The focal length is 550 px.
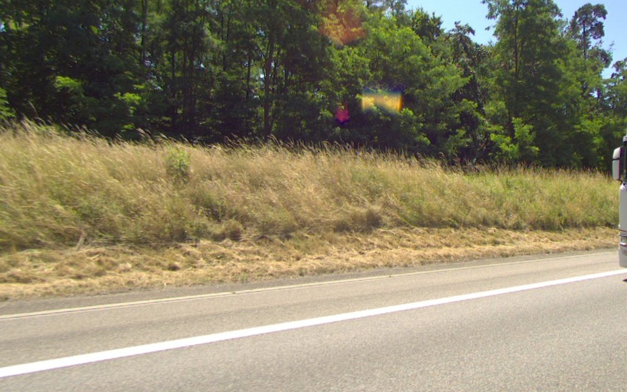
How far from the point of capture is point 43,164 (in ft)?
40.2

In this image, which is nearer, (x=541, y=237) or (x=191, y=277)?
(x=191, y=277)

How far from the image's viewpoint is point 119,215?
12.0 m

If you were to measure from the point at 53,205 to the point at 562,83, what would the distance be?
3705 cm

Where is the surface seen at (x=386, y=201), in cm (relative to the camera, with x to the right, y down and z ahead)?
(228, 16, 1713)

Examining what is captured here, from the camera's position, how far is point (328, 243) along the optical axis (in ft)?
46.2

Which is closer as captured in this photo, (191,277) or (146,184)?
(191,277)

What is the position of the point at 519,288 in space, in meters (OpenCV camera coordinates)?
(3.76, 1.64, 9.87)

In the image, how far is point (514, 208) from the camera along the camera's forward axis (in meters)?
21.3

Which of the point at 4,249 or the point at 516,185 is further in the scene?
the point at 516,185

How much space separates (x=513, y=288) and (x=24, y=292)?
8.52m

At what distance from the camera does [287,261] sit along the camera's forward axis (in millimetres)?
12584

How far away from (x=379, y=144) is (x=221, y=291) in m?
19.9

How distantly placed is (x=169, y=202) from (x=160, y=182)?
640 millimetres

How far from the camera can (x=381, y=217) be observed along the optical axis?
16284 mm

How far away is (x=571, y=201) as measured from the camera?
2395 centimetres

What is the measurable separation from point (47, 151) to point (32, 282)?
12.5 feet

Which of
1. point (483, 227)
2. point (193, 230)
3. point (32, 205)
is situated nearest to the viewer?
point (32, 205)

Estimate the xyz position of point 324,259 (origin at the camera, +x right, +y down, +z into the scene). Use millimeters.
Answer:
(258, 1437, 12799)

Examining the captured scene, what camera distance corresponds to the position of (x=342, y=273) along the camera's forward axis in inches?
475

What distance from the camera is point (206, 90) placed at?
87.2 ft

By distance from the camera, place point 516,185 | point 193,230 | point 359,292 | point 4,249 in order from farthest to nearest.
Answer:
point 516,185
point 193,230
point 4,249
point 359,292

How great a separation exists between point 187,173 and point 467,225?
9.47 metres
